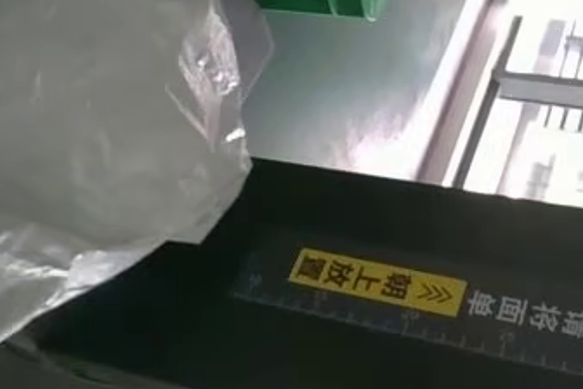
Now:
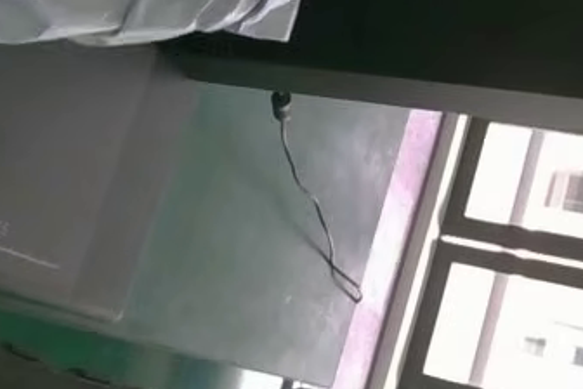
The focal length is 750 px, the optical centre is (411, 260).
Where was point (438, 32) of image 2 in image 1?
[330, 368]
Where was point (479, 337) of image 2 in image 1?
out of view
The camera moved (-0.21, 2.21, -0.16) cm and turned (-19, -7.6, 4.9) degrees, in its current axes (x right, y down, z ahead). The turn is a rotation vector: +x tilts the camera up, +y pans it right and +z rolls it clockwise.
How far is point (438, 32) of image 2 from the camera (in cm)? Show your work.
In image 1: (330, 368)
Lens distortion: small
Without the rotation = (330, 368) rotated by (19, 7.6, -4.9) degrees = (429, 119)
Parallax in y = 119 - 32 = 87 px
Pixels from centre = 119 - 260 = -141 px
Depth = (focal length × move down - pixels from centre × move ahead) / parallax = (750 × 2.21 - (-141) × (-0.16)) / 87 = (1657.5 - 22.56) / 87 = 1634.94 / 87 = 18.8 cm
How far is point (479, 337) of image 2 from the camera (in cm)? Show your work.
In image 1: out of view, so can't triangulate
Depth ≈ 114.6 cm
